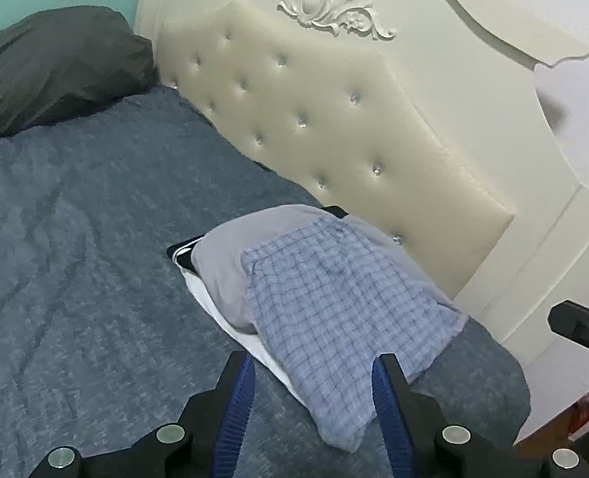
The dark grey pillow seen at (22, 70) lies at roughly 27 inches from the camera.
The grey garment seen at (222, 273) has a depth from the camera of 19 inches.
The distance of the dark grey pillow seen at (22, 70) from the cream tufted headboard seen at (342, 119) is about 31 inches.
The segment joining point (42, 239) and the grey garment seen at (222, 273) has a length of 14 inches.
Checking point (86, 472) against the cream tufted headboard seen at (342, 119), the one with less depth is point (86, 472).
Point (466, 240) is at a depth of 24 inches.
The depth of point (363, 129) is 26 inches.
